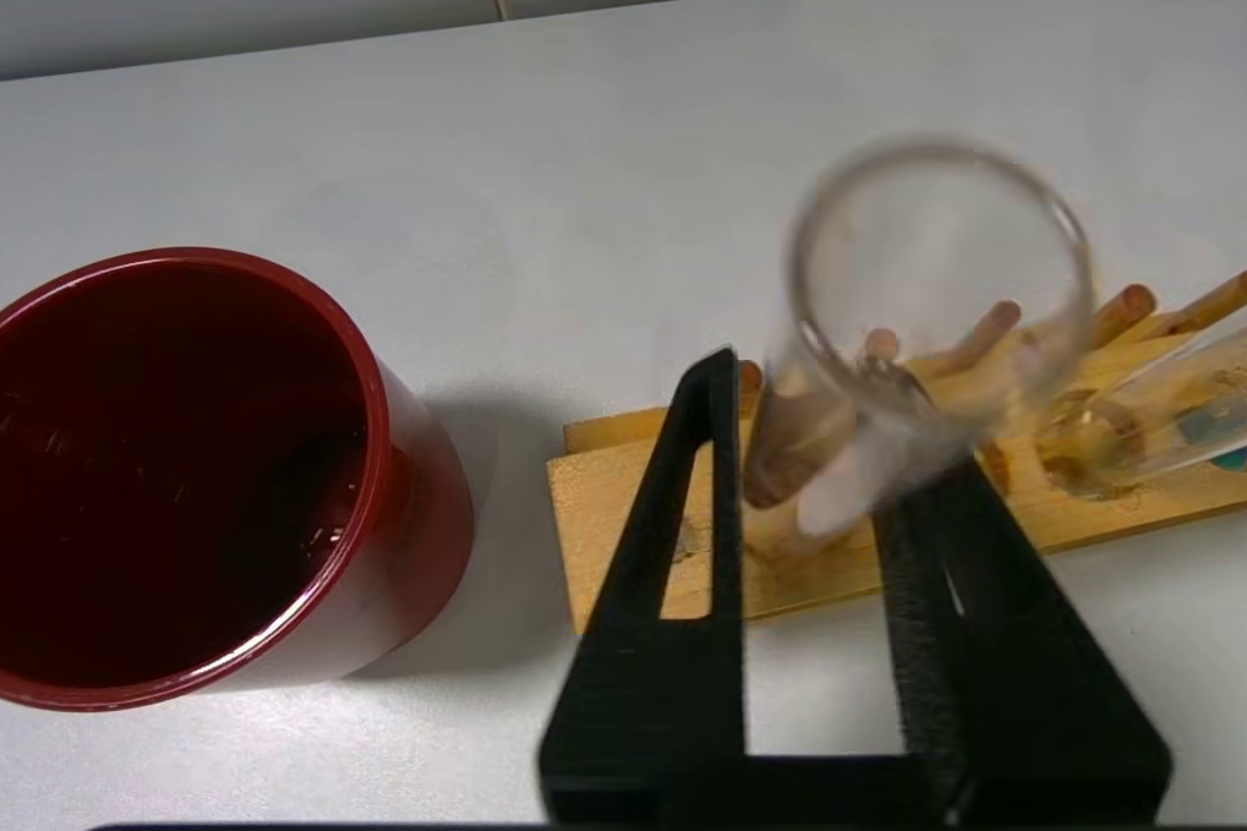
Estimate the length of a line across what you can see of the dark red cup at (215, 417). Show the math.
True size ≈ 8.1 cm
Edges: (215, 250), (215, 685)
Size in the image = 685 - 250 = 435 px
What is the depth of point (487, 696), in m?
0.214
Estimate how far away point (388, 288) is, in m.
0.252
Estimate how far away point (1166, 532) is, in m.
0.240
